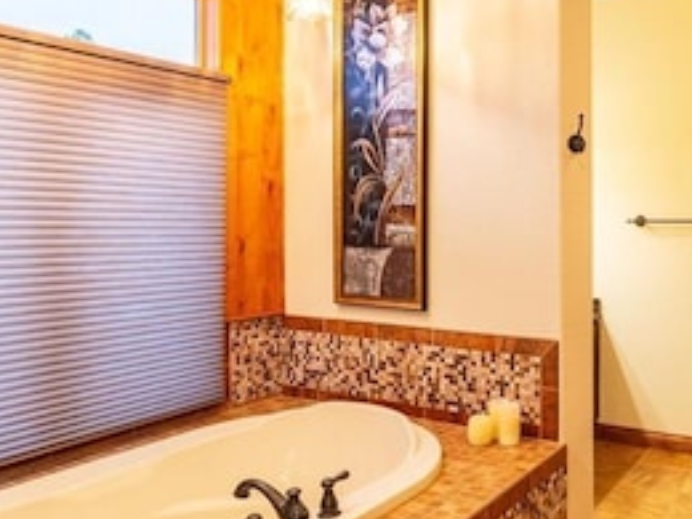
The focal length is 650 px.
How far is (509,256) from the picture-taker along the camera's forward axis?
8.42 feet

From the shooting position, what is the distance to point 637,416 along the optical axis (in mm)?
3834

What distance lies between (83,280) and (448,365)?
1423 millimetres

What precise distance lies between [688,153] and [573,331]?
182cm

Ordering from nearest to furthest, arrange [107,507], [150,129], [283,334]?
[107,507] < [150,129] < [283,334]

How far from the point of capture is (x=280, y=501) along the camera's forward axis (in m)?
1.90

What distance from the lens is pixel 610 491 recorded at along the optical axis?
10.6 ft

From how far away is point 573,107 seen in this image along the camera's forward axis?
2415 mm

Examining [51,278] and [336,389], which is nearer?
[51,278]

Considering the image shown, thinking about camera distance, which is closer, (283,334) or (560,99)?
(560,99)

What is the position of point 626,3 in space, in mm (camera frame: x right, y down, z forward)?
(1719, -1564, 3667)

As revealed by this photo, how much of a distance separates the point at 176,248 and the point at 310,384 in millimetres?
886

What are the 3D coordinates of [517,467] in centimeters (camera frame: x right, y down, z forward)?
(62, 73, 224)

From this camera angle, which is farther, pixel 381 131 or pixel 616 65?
pixel 616 65

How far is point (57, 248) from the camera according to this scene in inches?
104

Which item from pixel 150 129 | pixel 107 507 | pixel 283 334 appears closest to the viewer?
pixel 107 507

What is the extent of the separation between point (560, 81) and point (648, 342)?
6.93ft

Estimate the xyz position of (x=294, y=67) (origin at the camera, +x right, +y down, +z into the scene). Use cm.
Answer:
(-20, -94, 333)

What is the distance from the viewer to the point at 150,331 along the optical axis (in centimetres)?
294

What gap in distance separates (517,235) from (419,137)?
0.63 meters

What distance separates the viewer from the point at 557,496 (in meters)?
2.37

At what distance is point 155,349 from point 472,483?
1.47 metres

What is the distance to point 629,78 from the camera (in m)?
3.73
